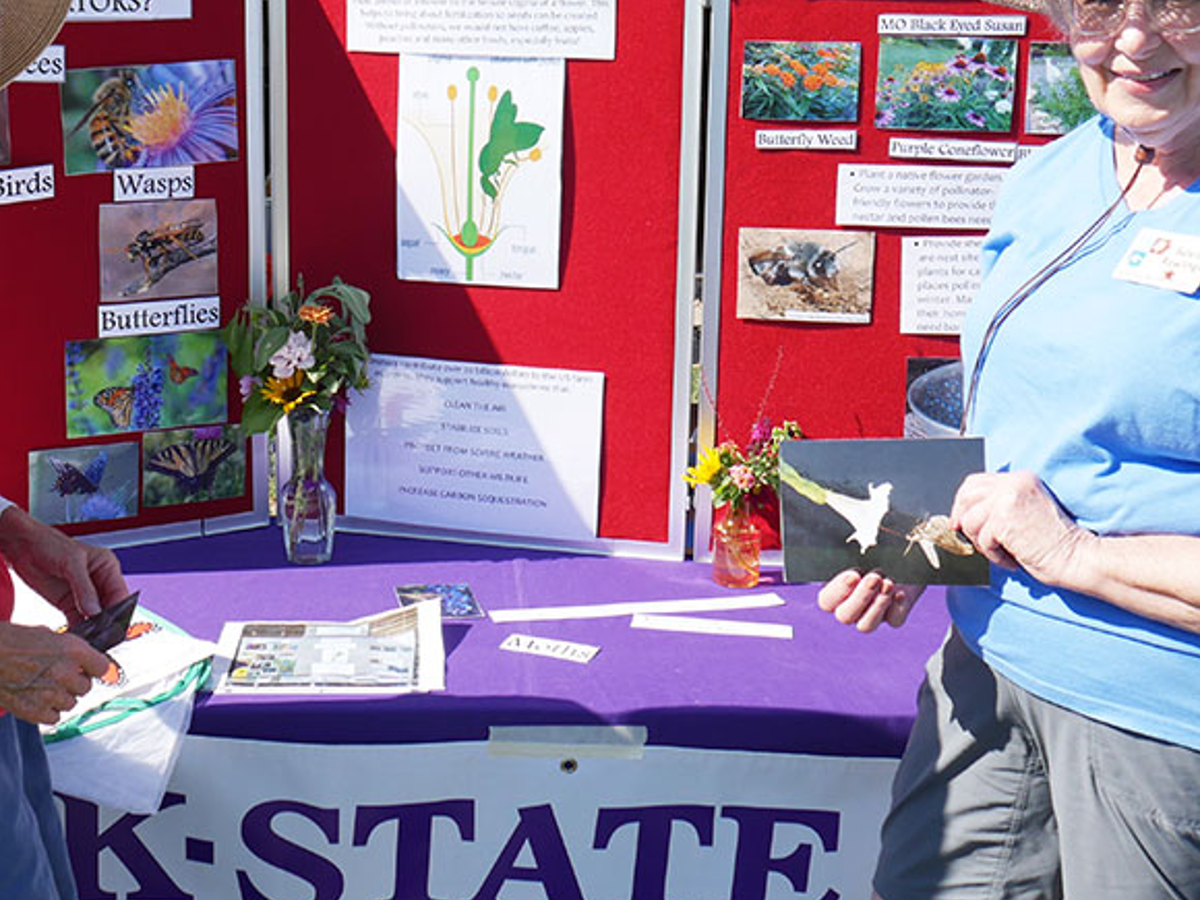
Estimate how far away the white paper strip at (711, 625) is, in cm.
254.9
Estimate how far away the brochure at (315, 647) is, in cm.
240.4
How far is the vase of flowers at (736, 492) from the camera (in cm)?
271.5
